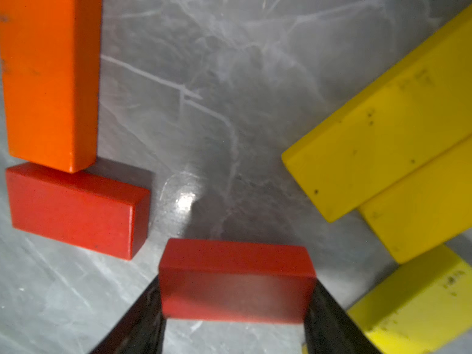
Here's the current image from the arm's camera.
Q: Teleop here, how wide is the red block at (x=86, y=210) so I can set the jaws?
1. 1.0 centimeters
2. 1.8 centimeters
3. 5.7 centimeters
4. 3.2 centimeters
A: 4.
